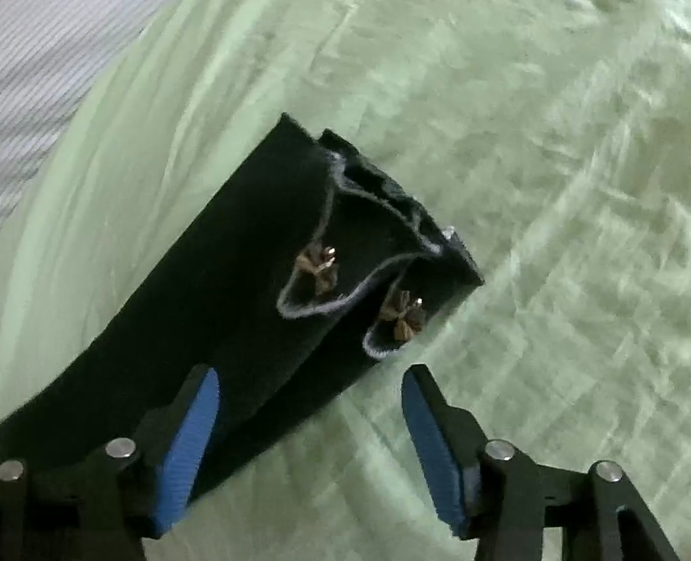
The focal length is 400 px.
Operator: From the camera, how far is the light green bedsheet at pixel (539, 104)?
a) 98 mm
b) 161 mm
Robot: b
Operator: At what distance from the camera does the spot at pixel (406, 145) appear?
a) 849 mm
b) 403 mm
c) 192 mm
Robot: c
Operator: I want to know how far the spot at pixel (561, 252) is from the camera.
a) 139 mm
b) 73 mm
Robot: a
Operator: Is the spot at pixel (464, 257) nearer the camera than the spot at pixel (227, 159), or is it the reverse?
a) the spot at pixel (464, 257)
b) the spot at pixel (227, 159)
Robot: a
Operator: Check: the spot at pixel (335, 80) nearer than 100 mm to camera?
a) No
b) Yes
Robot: a
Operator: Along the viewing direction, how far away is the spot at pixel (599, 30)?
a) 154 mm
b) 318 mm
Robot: a
